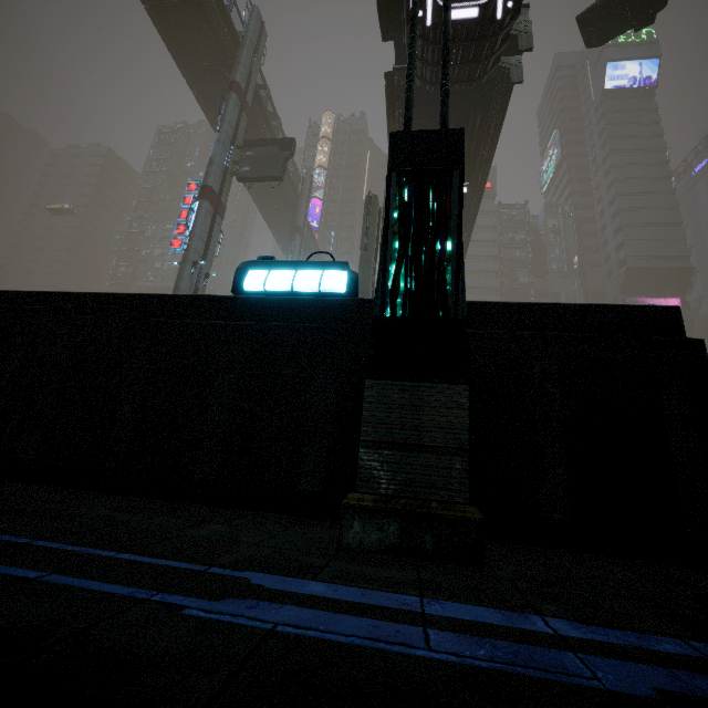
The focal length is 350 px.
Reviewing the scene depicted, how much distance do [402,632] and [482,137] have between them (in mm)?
21954

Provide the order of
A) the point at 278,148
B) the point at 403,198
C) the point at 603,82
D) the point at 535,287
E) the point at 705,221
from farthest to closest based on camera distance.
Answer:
the point at 705,221 > the point at 603,82 > the point at 535,287 > the point at 278,148 > the point at 403,198

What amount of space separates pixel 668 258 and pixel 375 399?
236ft

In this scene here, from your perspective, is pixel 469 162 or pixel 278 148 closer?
pixel 469 162

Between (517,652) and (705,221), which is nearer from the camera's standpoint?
(517,652)

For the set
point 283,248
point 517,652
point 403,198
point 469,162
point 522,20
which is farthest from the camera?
point 283,248

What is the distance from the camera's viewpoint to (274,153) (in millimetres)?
23938

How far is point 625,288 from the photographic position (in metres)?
55.6

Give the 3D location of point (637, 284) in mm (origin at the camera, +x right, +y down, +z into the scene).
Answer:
(44086, -10742, 55000)

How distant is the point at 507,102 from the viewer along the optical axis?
17.2 metres

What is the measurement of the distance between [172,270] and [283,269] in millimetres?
76412

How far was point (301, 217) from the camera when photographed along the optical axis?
3966 centimetres

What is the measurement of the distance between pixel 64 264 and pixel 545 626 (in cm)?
10281

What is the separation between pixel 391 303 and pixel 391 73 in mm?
18632

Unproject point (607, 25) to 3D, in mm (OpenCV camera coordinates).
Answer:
(12439, -16070, 17344)

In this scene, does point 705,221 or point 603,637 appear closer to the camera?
point 603,637

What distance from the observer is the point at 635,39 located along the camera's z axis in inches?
2501

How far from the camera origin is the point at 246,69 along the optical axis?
84.3 feet

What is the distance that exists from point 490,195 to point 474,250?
11814 mm

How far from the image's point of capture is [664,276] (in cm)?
5384

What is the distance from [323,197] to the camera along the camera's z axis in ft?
220

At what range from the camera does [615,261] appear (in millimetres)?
57312

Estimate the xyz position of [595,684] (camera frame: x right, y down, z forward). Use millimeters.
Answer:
(580, 793, 850)
